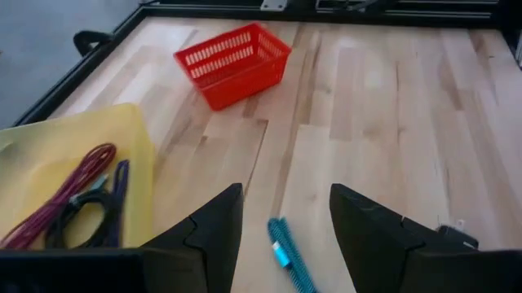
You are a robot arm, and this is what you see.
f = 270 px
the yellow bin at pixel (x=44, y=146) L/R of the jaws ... Left.
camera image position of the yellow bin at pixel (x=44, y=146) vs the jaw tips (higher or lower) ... Higher.
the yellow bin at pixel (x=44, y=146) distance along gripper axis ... 23 centimeters.
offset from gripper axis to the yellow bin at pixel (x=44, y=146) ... Left by 31 centimeters, down by 6 centimeters.
